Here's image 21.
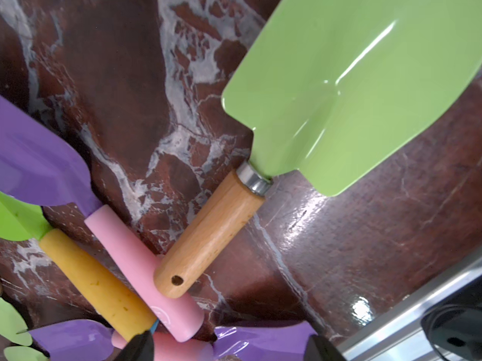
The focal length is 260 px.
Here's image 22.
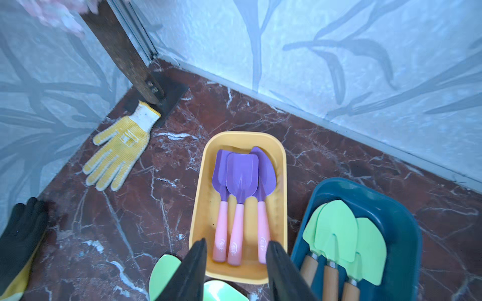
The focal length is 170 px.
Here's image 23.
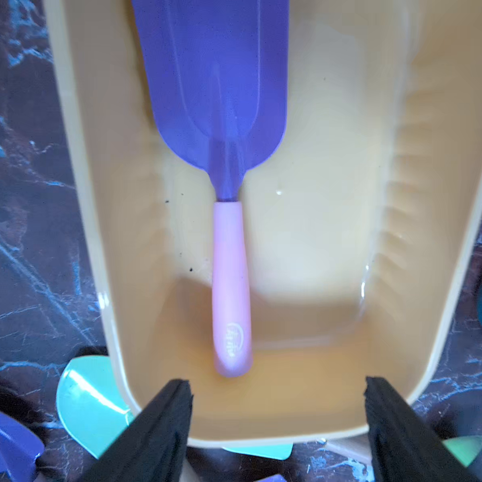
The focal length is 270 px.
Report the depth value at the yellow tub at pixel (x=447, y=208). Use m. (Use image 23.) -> That's 0.134m.
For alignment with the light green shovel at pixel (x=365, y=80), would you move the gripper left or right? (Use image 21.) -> right
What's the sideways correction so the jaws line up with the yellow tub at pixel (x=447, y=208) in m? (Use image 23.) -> Around 0.086m to the right.
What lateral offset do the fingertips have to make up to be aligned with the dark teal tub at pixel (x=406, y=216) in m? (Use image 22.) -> That's 0.279m to the right.
